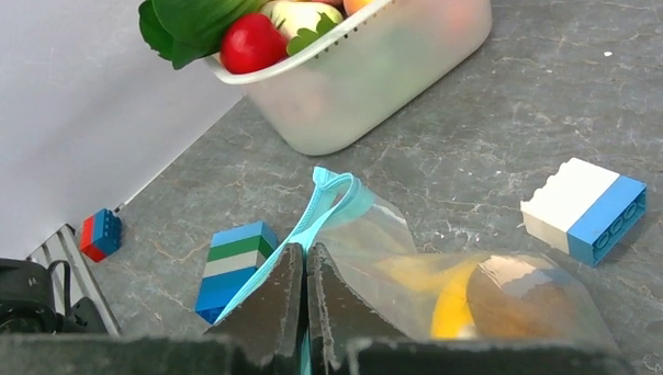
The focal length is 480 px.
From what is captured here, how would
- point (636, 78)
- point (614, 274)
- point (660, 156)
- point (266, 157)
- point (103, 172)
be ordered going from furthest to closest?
1. point (103, 172)
2. point (266, 157)
3. point (636, 78)
4. point (660, 156)
5. point (614, 274)

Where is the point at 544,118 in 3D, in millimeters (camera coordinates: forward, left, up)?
(471, -207, 66)

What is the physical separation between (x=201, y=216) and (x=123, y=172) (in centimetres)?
25.4

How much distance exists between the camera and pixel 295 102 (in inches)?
19.51

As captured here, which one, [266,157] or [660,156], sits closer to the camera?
[660,156]

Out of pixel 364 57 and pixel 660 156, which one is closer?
pixel 660 156

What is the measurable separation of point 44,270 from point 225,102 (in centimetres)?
41.0

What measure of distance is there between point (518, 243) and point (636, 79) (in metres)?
0.21

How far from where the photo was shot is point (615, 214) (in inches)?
13.51

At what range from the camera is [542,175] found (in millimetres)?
429

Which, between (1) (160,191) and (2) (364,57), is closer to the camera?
(2) (364,57)

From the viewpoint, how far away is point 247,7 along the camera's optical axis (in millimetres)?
544

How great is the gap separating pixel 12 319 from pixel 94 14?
0.45m

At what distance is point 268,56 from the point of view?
512 mm

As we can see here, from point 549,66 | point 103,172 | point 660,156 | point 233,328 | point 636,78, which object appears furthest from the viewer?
point 103,172

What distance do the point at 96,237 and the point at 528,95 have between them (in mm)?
559

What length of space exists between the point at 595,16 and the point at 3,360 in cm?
63.0

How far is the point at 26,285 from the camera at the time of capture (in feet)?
1.42

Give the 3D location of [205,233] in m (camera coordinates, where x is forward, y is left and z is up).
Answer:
(0.577, 0.155, -0.056)

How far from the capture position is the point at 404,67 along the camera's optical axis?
1.724 feet

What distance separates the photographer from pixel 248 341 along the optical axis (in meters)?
0.07

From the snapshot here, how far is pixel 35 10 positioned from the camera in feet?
2.04

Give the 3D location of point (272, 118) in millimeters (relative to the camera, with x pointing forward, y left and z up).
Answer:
(544, 68, 78)
